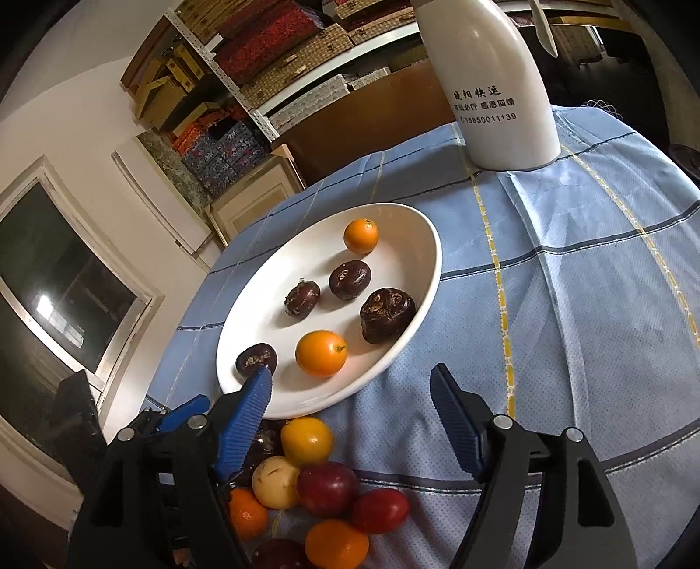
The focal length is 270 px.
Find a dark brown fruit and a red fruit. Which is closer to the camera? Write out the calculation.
Dark brown fruit: pixel (387, 313), depth ≈ 18.7 cm
Red fruit: pixel (380, 510), depth ≈ 10.7 cm
Depths: 10.7 < 18.7
Closer to the camera: red fruit
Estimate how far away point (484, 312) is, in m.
0.179
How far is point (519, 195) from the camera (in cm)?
22.3
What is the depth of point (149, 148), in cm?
103.5
